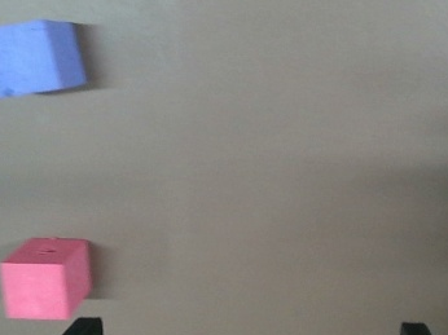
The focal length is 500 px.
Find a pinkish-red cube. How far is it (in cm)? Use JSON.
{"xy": [44, 277], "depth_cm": 47.5}
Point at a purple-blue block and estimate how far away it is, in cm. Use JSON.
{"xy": [30, 57], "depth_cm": 42.5}
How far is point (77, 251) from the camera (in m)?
0.51
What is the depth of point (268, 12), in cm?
47.2
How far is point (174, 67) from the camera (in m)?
0.48
